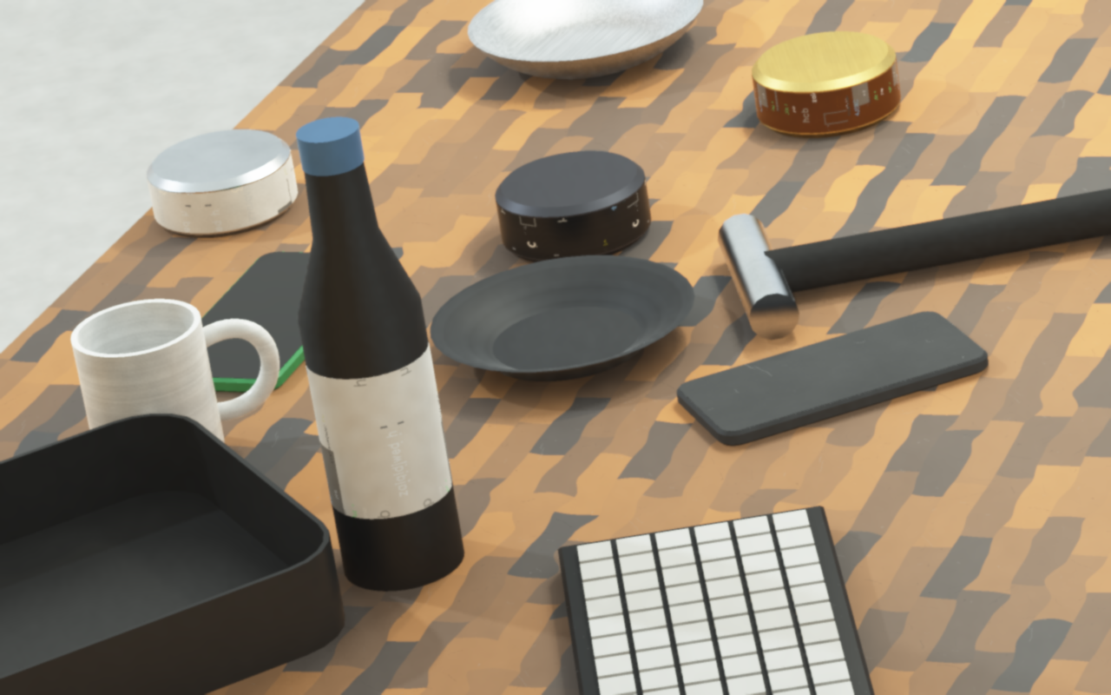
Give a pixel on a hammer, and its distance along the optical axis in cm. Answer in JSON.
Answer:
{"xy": [893, 251], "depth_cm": 242.7}

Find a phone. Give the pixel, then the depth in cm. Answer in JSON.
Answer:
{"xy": [831, 378], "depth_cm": 232.1}

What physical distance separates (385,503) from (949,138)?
560 mm

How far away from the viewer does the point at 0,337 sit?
4.695m

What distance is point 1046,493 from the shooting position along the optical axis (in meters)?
2.191

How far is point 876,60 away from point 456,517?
0.544m

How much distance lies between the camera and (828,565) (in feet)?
6.979

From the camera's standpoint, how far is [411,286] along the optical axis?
2.158 m

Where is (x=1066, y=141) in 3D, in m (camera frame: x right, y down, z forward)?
(0.290, -0.117, 2.573)

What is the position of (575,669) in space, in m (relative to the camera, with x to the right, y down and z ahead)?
(0.009, 0.147, 2.075)

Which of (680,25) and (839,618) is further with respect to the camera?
(680,25)

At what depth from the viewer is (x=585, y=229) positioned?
8.217 feet

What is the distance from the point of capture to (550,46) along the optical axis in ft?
9.222

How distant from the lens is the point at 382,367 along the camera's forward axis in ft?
7.042

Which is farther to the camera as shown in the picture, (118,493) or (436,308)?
(436,308)

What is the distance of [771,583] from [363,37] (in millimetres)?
858

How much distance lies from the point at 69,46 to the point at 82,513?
10.448ft

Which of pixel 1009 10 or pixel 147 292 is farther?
pixel 1009 10

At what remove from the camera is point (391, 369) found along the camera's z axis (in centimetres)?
214.9
